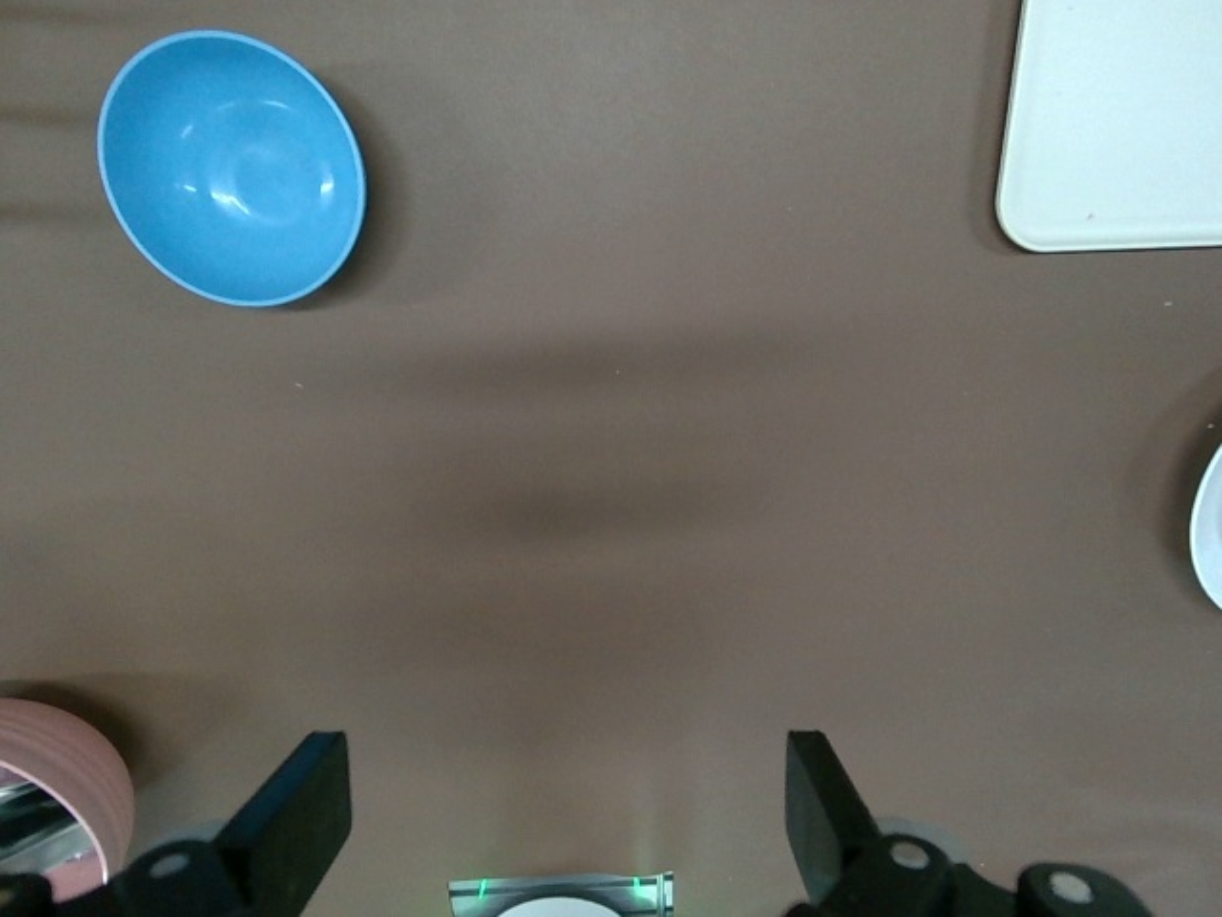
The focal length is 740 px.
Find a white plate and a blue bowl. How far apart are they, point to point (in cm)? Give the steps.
White plate: pixel (1114, 125), depth ≈ 44.1 cm
Blue bowl: pixel (231, 167), depth ≈ 42.0 cm
Difference across the image ≈ 52.0 cm
Depth difference = 44.1 − 42.0 = 2.1 cm
Total distance = √(difference across the image² + depth difference²) = √(52.0² + 2.1²) = 52.0 cm
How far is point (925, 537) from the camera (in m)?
0.53
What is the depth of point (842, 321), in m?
0.48
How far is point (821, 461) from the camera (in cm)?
50.8
